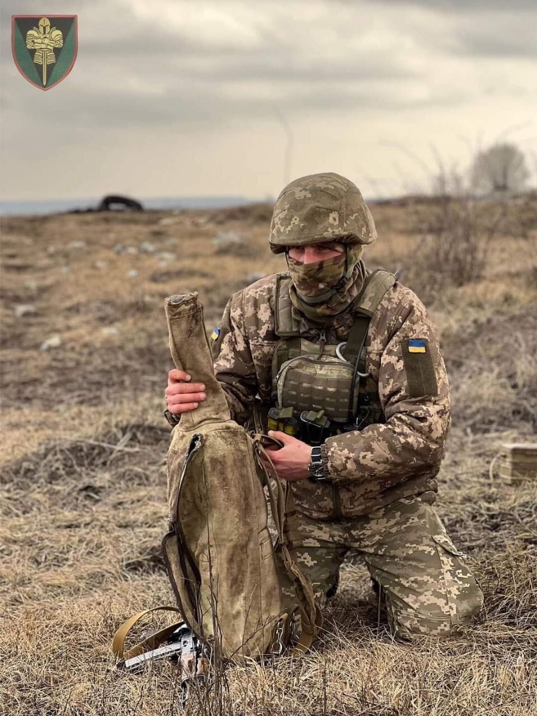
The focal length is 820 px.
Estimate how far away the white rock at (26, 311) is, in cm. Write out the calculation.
Edge pixels: (14, 310), (35, 310)
Actual span ≈ 30.7 cm
Span in pixels = 35 − 14 = 21 px
Depth = focal length × actual span ÷ span in pixels = 820 × 30.7 ÷ 21 = 1198.8 cm
